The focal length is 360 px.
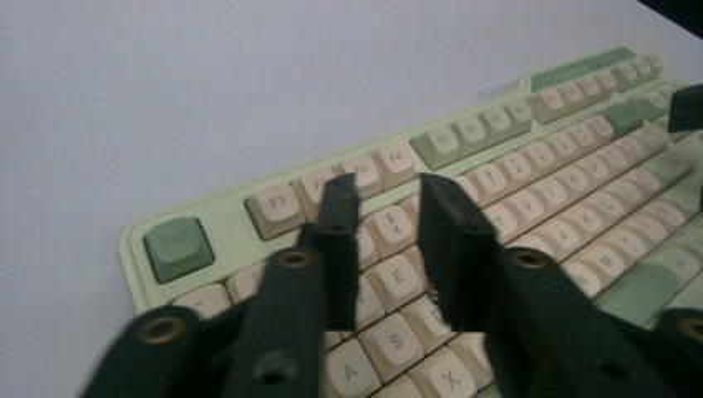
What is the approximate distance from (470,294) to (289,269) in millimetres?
41

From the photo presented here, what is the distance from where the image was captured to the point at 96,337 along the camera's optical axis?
5.35 inches

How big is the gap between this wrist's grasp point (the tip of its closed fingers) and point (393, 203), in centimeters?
4.6

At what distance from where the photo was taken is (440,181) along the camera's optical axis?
102 millimetres

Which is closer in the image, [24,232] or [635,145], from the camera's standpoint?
[24,232]

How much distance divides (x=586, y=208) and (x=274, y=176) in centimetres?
14.8

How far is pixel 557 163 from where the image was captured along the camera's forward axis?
0.614 ft

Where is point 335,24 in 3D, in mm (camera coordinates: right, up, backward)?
(-13, 139, -285)

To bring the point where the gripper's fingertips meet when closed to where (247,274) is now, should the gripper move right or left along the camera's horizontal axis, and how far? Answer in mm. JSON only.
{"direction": "left", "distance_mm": 43}

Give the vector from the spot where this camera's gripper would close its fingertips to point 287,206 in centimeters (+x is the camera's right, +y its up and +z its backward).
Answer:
(-3.4, -0.1, -2.5)

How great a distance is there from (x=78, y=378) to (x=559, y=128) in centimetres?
25.4

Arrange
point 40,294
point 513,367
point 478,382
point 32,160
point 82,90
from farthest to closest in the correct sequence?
1. point 82,90
2. point 32,160
3. point 40,294
4. point 478,382
5. point 513,367

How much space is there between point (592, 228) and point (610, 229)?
16mm

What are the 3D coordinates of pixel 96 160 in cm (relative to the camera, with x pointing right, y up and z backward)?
(-12.8, 2.0, -18.0)

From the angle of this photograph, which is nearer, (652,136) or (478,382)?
(478,382)

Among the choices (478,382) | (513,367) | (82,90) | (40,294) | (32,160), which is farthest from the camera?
(82,90)

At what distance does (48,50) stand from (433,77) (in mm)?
249

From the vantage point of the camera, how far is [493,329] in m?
0.08

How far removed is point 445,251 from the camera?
0.09m

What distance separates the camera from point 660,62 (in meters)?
0.26

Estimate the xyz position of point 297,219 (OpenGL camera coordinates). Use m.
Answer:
(-0.021, -0.008, -0.139)

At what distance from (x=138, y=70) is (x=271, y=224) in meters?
0.16

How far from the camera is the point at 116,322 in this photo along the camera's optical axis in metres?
0.14

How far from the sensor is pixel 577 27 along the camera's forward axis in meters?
0.35

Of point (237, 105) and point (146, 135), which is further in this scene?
point (237, 105)

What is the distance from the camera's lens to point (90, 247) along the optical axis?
15.5 centimetres

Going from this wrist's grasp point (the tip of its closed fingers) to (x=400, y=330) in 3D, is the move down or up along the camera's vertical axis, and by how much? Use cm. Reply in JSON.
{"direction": "down", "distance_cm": 4.4}
